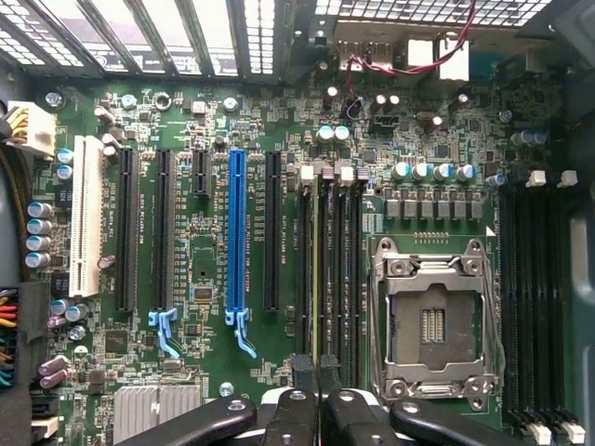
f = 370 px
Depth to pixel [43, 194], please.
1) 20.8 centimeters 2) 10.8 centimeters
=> 1
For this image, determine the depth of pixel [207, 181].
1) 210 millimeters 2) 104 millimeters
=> 1
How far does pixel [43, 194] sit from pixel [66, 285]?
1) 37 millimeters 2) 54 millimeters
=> 2
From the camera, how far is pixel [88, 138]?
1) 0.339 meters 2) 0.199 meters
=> 2
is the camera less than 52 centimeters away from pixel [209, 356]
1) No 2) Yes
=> 2
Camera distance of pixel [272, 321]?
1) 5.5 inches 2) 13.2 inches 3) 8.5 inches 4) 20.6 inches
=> 3
